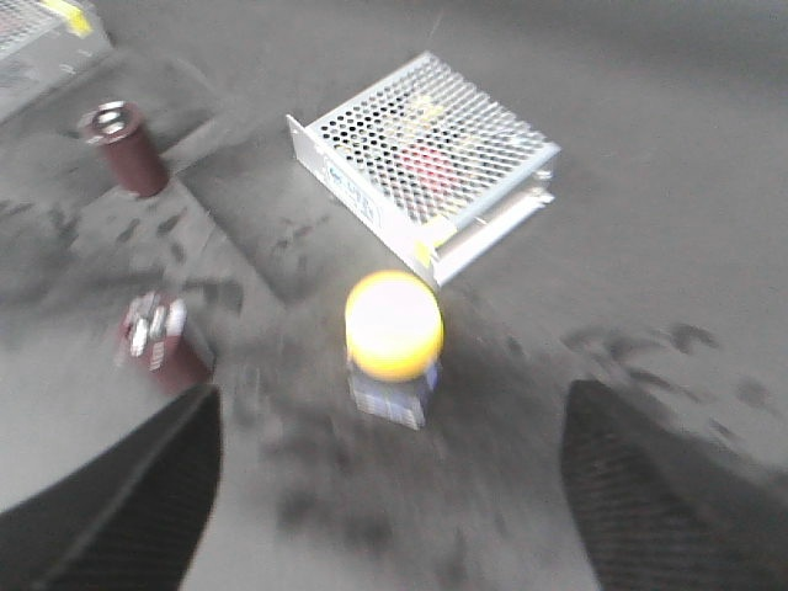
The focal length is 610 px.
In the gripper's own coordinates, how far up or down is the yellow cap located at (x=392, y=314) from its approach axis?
down: 0.032m

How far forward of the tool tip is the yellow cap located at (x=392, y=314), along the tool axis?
0.122m

